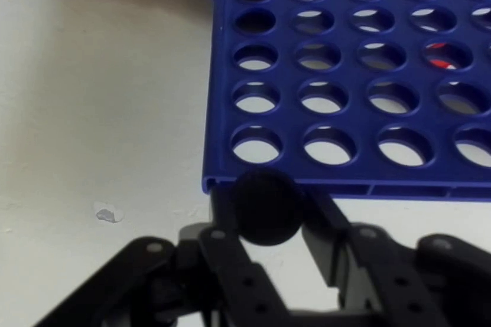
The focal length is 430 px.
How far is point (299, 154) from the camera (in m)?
0.201
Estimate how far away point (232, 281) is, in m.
0.097
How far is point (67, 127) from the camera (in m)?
0.311
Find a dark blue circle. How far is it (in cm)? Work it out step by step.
Location: (267, 207)
Edge pixels: (259, 169), (277, 244)
Size in the image = √((277 − 259)² + (244 − 169)²) = 77 px
Physical size ≈ 2.9 cm
Depth = focal length × physical size / size in the image = 430 × 2.9 / 77 = 16.2 cm
